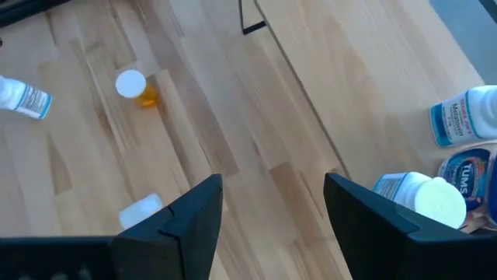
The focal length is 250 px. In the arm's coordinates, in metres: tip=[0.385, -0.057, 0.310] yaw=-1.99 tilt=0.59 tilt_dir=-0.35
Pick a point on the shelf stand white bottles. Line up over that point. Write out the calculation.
Shelf stand white bottles: pixel (464, 117)
Going straight down, the gripper lands at: (268, 194)
Offset right in the picture ≈ 0.185 m
Offset up in the picture ≈ 0.068 m
Picture right, in the arm's axes = (cos(yaw), sin(yaw)) = (cos(-1.99), sin(-1.99)) = (-0.407, -0.913)
Picture up, in the arm's axes = (-sin(yaw), cos(yaw)) = (0.913, -0.407)
Move = offset right × picture right + offset up × picture up = 0.185 × (-0.407, -0.913) + 0.068 × (0.913, -0.407) = (-0.013, -0.197) m
Goal = tip + move = (0.385, -0.057) + (-0.013, -0.197) = (0.372, -0.254) m
Length of the move = √((-0.013)² + (-0.197)²) = 0.197 m
Lined up before moving (within 0.02 m)? 0.197 ≥ 0.02, so no
